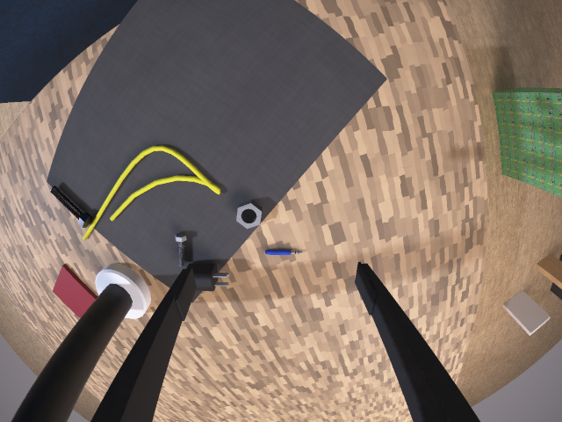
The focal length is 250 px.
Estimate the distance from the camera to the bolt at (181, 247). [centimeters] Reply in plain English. The depth is 28.1 cm.
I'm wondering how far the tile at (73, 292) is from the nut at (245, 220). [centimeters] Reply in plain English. roughly 34.3 cm
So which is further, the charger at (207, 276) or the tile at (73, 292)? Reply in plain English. The tile is the more distant one.
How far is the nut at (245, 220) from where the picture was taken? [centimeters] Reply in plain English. Depth: 27.3 cm.
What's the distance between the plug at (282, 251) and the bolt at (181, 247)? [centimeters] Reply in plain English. ~12.0 cm
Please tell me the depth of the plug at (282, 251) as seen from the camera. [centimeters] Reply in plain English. 28.9 cm or so.
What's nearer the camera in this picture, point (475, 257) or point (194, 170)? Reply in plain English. Point (194, 170), I think.
